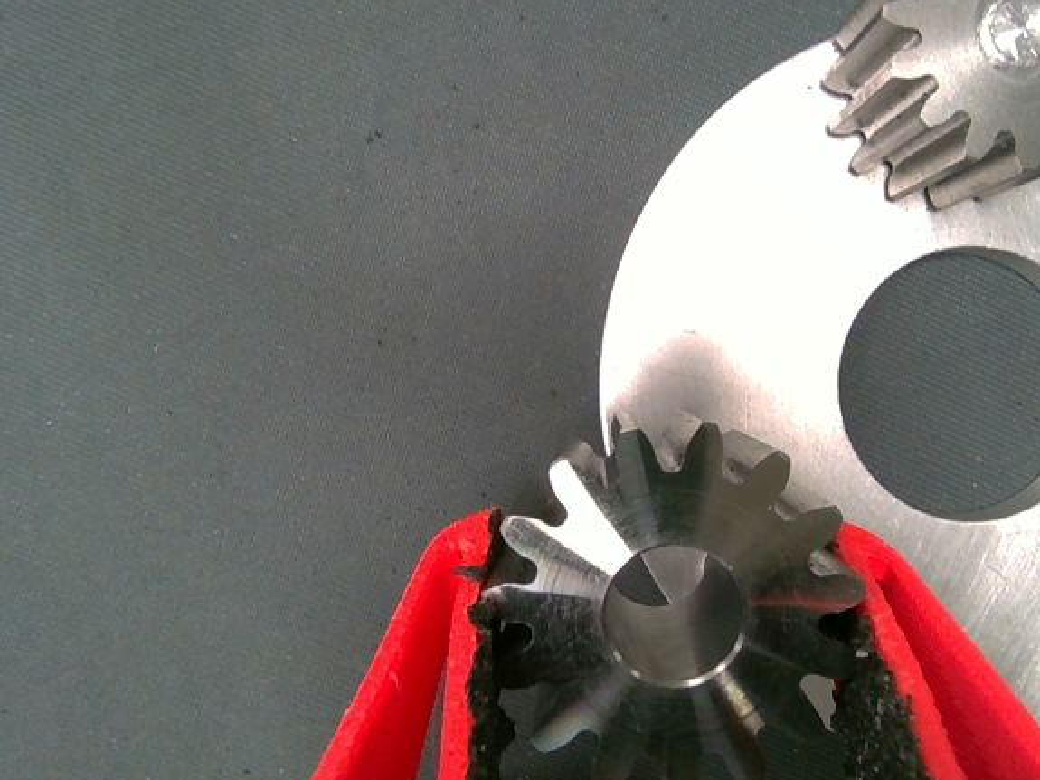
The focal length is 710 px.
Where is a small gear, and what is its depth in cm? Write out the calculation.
Position in the image: (673, 607)
Endpoints: (502, 622), (861, 592)
Span in pixels = sqrt((861 - 502)^2 + (622 - 592)^2) = 360 px
Physical span: about 3.9 cm
Distance = focal length * physical span / span in pixels = 710 * 3.9 / 360 = 7.7 cm
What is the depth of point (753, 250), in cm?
13.1
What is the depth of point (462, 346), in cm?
13.4
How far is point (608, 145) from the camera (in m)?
0.135
